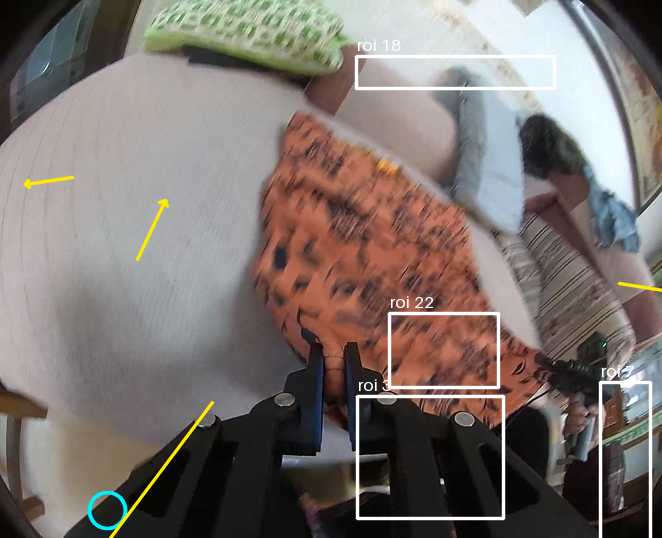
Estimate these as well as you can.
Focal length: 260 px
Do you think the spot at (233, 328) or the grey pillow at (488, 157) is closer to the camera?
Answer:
The spot at (233, 328).
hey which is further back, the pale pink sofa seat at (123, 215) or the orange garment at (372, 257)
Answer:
The orange garment.
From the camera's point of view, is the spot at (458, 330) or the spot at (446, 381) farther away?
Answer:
The spot at (458, 330).
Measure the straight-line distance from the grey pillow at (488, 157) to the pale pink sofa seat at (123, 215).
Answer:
Around 86.2cm.
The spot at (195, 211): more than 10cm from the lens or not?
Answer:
Yes.
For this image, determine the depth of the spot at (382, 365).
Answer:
Around 24.3cm.
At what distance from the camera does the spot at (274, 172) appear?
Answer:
Around 30.7cm.
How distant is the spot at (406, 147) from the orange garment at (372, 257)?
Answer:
Around 52.8cm.
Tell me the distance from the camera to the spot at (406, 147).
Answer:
Around 66.6cm.
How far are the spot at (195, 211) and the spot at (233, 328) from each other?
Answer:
Around 13.1cm.
